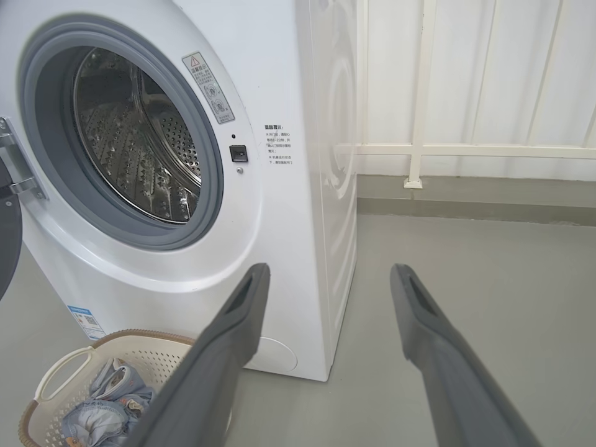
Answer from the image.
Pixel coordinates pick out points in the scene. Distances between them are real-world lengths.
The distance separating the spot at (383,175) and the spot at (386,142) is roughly 186 millimeters.
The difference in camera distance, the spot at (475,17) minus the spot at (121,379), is 364 millimeters.
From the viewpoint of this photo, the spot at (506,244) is 926 millimeters away.
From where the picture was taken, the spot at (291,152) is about 357 millimeters away.
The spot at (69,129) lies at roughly 526 millimeters from the camera.
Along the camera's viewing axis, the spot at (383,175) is 1335 millimeters out.
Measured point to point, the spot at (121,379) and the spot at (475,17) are 1332 millimeters apart.
